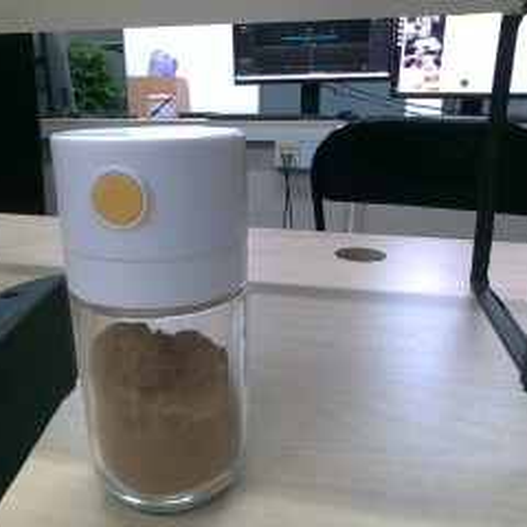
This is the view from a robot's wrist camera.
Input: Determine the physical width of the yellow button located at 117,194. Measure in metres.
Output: 0.014 metres
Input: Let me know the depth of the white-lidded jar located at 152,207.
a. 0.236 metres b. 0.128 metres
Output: b.
